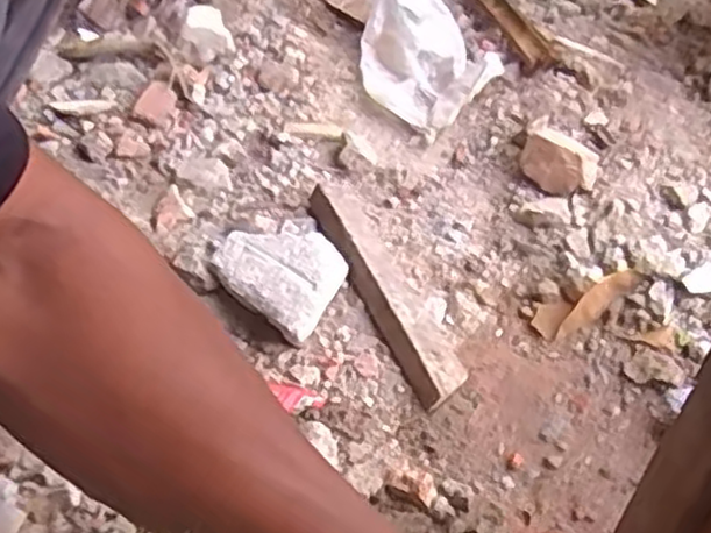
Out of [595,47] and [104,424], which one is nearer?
[104,424]

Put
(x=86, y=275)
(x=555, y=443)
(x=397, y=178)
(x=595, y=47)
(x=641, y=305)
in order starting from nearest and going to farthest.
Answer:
(x=86, y=275), (x=555, y=443), (x=641, y=305), (x=397, y=178), (x=595, y=47)

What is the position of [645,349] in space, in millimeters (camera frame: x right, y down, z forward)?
(216, 62, 604)

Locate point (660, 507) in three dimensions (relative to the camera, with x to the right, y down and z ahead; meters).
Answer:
(0.133, 0.105, 0.350)

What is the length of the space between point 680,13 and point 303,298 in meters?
0.534

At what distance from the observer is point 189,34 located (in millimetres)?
812

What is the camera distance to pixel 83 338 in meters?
0.305

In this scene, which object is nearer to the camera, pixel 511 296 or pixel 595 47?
pixel 511 296

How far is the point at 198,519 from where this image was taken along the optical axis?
1.081 feet

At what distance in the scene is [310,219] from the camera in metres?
0.693

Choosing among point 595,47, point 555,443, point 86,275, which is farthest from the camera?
point 595,47

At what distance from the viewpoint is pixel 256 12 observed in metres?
0.883

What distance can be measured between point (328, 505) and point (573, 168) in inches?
17.14

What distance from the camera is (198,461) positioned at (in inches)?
12.49

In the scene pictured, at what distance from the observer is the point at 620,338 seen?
616 millimetres

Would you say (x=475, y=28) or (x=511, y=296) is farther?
(x=475, y=28)

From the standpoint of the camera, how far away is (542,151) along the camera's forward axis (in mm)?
683

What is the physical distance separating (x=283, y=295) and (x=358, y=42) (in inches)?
14.06

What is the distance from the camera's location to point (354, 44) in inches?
33.96

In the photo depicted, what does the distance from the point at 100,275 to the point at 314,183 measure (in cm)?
42.1

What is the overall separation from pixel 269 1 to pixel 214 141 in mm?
222

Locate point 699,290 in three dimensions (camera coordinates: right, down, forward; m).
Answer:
(0.263, 0.018, 0.618)

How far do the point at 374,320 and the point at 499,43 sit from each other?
0.345 meters
